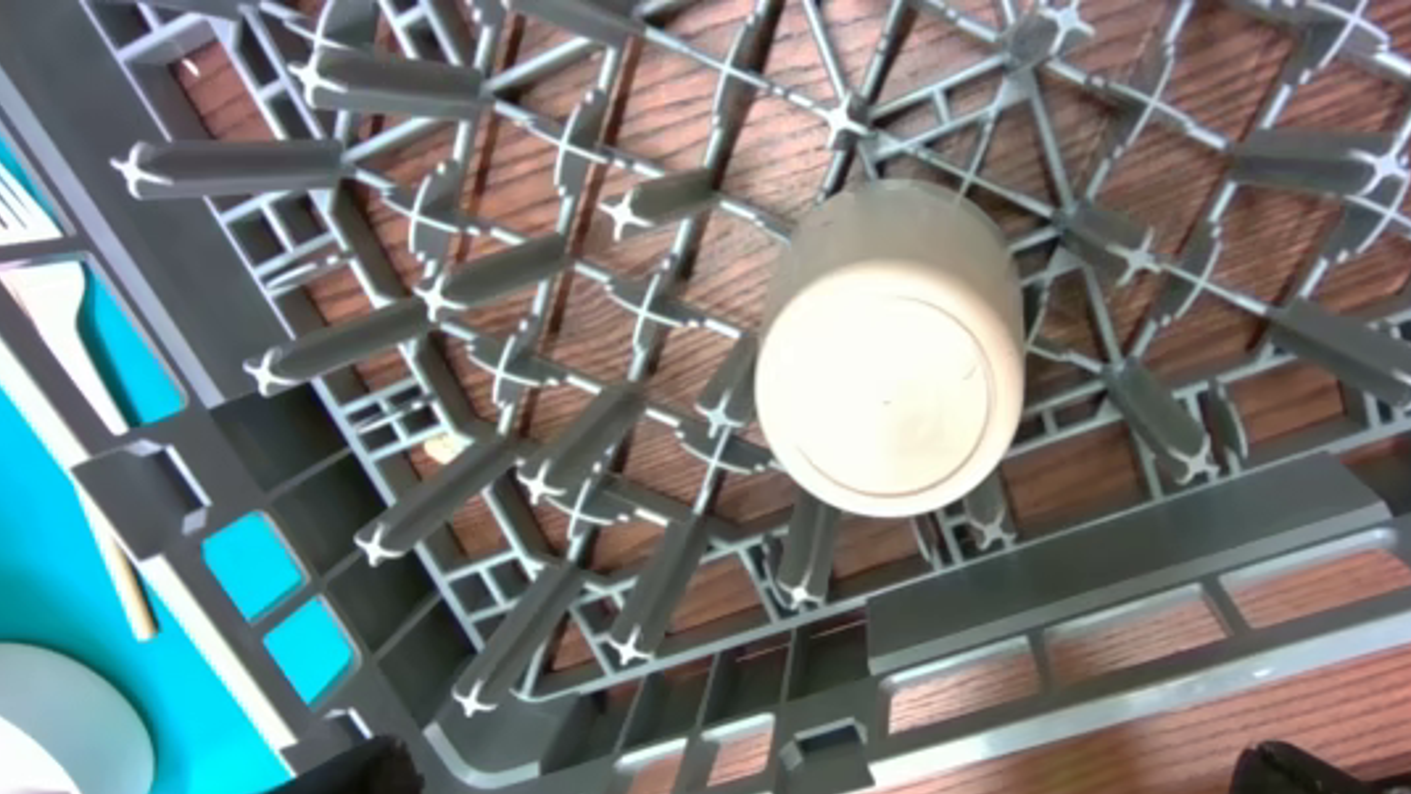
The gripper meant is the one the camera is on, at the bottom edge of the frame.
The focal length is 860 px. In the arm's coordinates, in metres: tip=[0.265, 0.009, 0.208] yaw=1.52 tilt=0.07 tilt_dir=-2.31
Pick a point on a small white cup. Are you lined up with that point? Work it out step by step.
Small white cup: at (890, 360)
Spot straight below the gripper: (851, 465)
Error right in the image ≈ 0.008 m
Error up in the image ≈ 0.023 m
Image right, in the arm's axes = (cos(yaw), sin(yaw)) = (cos(1.52), sin(1.52)) = (0.051, 0.999)
Image up, in the arm's axes = (-sin(yaw), cos(yaw)) = (-0.999, 0.051)
Move = error right · image right + error up · image up = 0.008 · (0.051, 0.999) + 0.023 · (-0.999, 0.051) = (-0.023, 0.009) m
Target = tip + move = (0.265, 0.009) + (-0.023, 0.009) = (0.242, 0.018) m
Length of the move = √((-0.023)² + 0.009²) = 0.025 m
Lined up (within 0.02 m)? 0.025 ≥ 0.02, so no
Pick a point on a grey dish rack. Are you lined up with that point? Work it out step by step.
Grey dish rack: at (631, 753)
Spot straight below the gripper: (851, 465)
Error right in the image ≈ -0.074 m
Error up in the image ≈ -0.129 m
Image right, in the arm's axes = (cos(yaw), sin(yaw)) = (cos(1.52), sin(1.52)) = (0.051, 0.999)
Image up, in the arm's axes = (-sin(yaw), cos(yaw)) = (-0.999, 0.051)
Move = error right · image right + error up · image up = -0.074 · (0.051, 0.999) + (-0.129) · (-0.999, 0.051) = (0.125, -0.081) m
Target = tip + move = (0.265, 0.009) + (0.125, -0.081) = (0.390, -0.072) m
Length of the move = √(0.125² + (-0.081)²) = 0.149 m
Lined up (within 0.02 m)? 0.149 ≥ 0.02, so no
